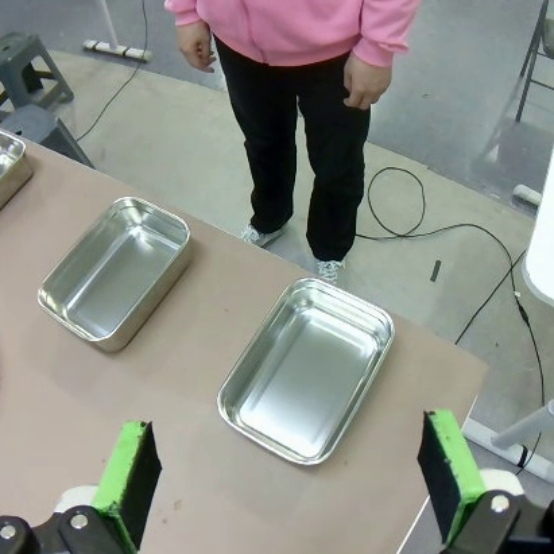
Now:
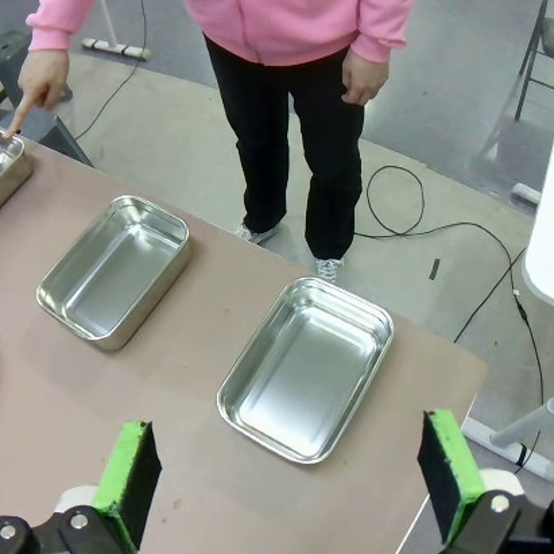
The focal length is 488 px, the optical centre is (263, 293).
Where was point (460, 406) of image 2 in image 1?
[460, 407]
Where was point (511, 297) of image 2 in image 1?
[512, 298]
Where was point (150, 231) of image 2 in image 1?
[151, 232]
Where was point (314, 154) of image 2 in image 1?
[317, 155]
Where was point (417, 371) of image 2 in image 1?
[417, 372]
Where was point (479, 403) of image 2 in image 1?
[480, 404]
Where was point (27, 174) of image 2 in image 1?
[28, 175]
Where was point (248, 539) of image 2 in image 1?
[249, 540]
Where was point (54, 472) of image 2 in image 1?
[55, 473]
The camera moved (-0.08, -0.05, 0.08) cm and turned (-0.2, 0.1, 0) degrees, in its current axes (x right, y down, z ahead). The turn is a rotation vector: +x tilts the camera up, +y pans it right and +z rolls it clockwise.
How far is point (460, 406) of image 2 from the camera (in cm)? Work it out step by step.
In image 1: (460, 407)
Lens distortion: too large to triangulate
Depth by eye ≈ 51.1 cm
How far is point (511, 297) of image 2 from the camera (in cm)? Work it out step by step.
In image 1: (512, 298)
Lens distortion: too large to triangulate
Depth by eye ≈ 155.3 cm
